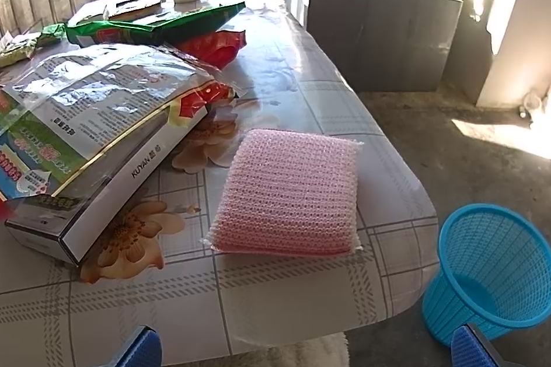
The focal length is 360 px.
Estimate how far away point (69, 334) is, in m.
0.170
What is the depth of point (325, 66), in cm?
36.5
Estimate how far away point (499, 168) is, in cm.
103.9
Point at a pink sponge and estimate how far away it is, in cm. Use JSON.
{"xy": [292, 198], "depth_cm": 20.1}
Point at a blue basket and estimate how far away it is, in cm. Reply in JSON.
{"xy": [498, 269], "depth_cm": 69.2}
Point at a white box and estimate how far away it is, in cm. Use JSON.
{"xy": [105, 210], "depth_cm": 20.0}
